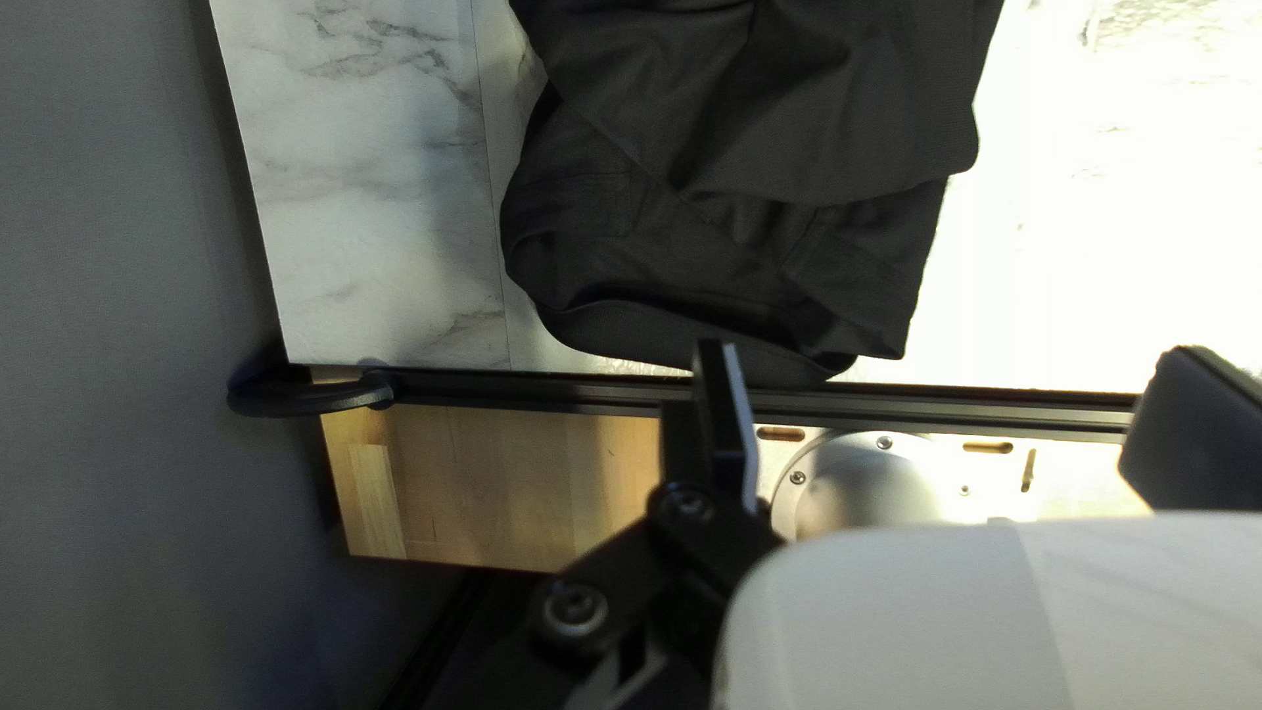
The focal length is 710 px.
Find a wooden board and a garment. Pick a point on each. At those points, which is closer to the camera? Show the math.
Wooden board: at (475, 486), depth ≈ 50.6 cm
Garment: at (751, 134), depth ≈ 33.3 cm
Compare the depths: 33.3 < 50.6
Answer: garment
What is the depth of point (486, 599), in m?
0.804
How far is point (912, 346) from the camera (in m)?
0.404
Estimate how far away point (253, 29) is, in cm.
40.4
